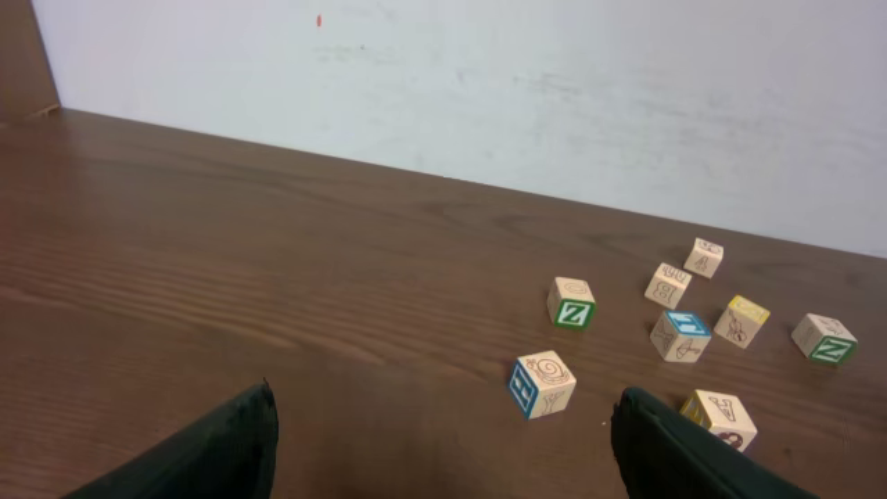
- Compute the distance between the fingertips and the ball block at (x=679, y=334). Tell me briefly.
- Around 0.315m, I'd say.
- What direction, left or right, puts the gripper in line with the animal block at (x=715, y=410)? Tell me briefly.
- Looks like right.
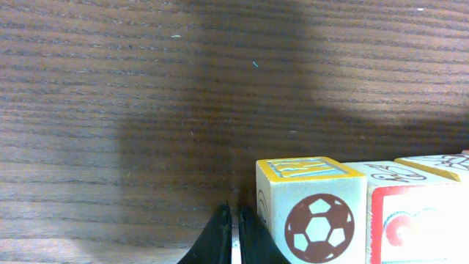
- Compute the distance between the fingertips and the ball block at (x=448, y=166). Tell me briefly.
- Around 0.083m, I'd say.
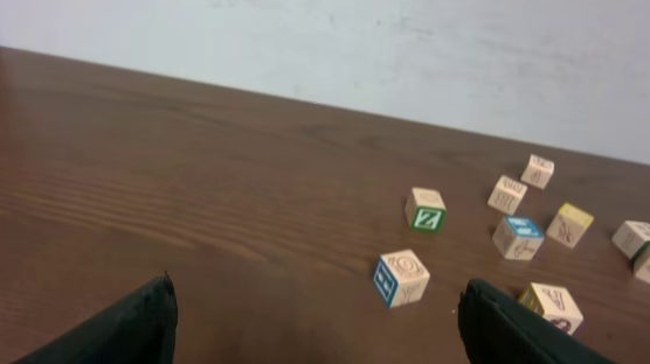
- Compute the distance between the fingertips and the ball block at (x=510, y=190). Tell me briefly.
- Around 0.389m, I'd say.
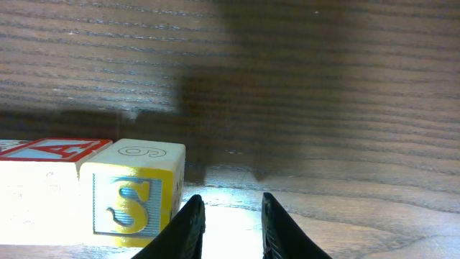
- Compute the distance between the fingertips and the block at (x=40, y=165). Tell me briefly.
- Around 0.068m, I'd say.
